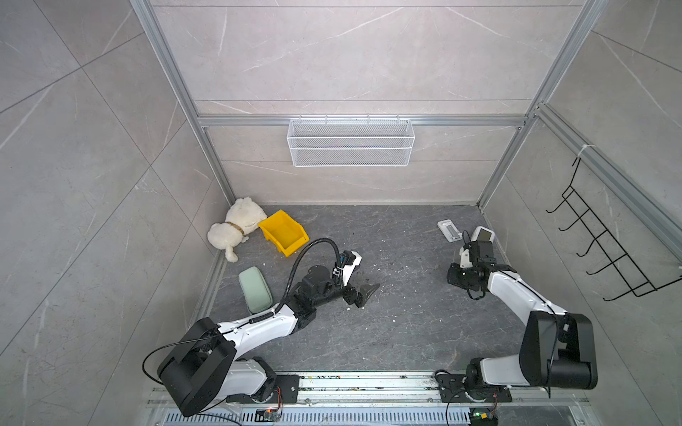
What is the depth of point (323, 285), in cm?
63.8
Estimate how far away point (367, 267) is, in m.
1.02
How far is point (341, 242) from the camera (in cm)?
109.4
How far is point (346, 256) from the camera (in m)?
0.67
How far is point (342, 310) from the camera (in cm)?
90.4
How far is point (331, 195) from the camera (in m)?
1.23
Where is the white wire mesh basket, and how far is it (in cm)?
(314, 145), 90.5 cm
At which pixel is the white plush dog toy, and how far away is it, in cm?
(243, 215), 107.3 cm
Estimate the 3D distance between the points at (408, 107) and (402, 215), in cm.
46.6
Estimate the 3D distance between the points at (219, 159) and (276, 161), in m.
0.24
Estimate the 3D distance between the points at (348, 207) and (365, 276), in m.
0.37
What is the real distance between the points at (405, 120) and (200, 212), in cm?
83.8
